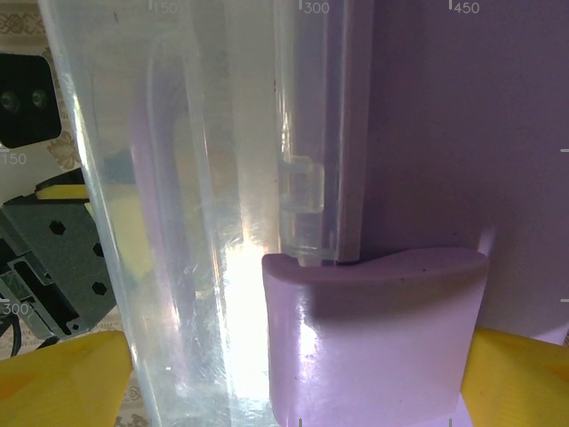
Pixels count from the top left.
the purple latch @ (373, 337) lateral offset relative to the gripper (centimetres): 2.0 right
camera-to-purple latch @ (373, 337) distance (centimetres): 8.3
